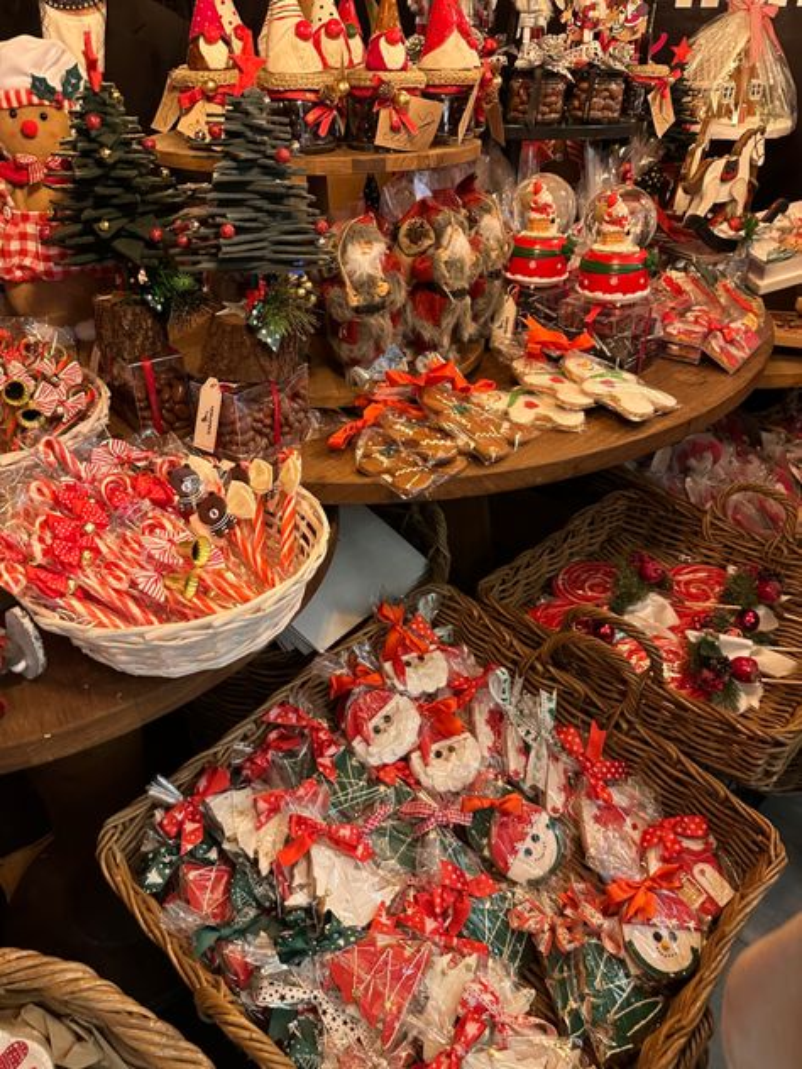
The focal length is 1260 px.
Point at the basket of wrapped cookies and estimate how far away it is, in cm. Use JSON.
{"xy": [449, 861], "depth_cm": 113.6}
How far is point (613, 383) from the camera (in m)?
1.301
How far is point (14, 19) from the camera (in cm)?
139.6
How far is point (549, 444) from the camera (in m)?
1.237
